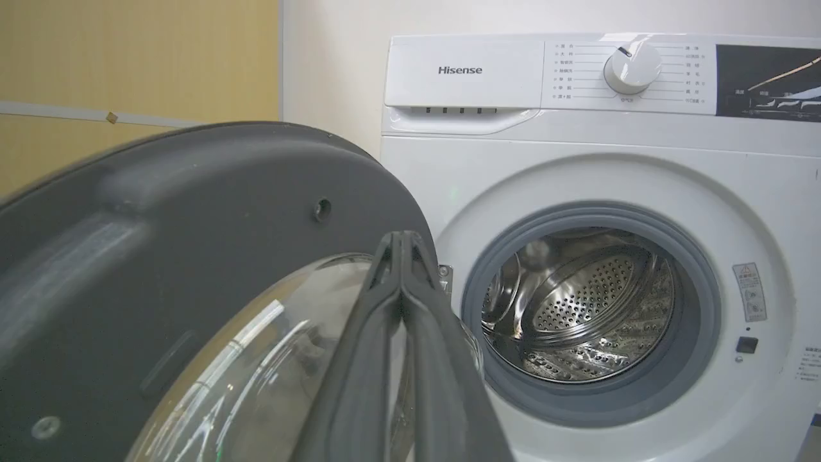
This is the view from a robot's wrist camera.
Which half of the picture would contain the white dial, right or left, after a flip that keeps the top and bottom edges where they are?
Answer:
left
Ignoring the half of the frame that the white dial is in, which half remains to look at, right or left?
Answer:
left
